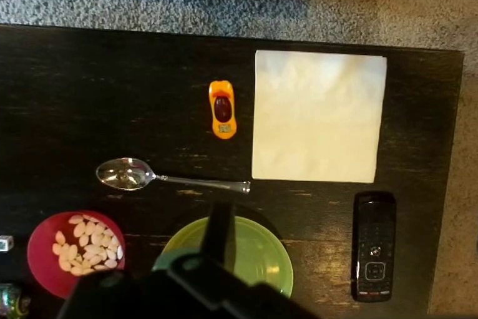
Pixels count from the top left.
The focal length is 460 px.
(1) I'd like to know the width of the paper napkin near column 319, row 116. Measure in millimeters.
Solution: I'd estimate 167 millimeters.
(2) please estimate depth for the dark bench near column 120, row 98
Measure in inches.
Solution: The camera is 22.8 inches from the dark bench near column 120, row 98.
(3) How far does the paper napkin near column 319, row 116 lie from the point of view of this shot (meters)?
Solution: 0.595 meters or so.
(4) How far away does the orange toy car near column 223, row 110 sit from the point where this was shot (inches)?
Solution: Roughly 22.9 inches.
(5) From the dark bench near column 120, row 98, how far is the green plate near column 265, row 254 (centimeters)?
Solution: Best guess: 28.1 centimeters.
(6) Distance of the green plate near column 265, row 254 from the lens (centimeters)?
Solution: Somewhere near 63.0 centimeters.
